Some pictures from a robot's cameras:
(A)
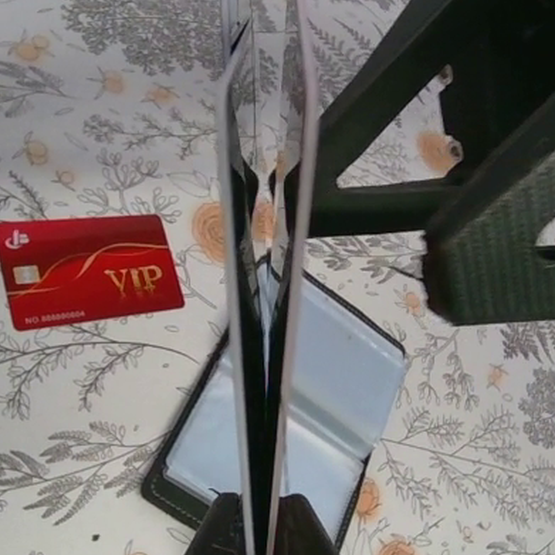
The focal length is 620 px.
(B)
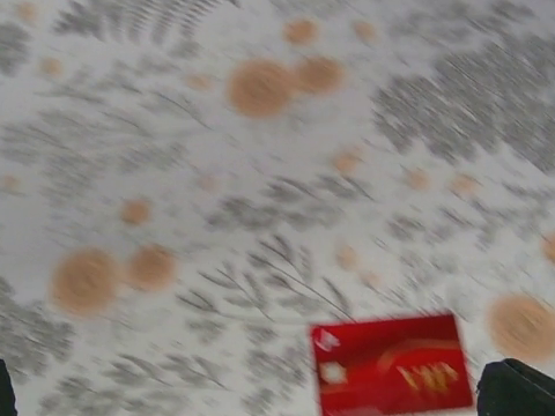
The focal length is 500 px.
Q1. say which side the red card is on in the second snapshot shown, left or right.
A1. right

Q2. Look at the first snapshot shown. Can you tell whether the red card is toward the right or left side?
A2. left

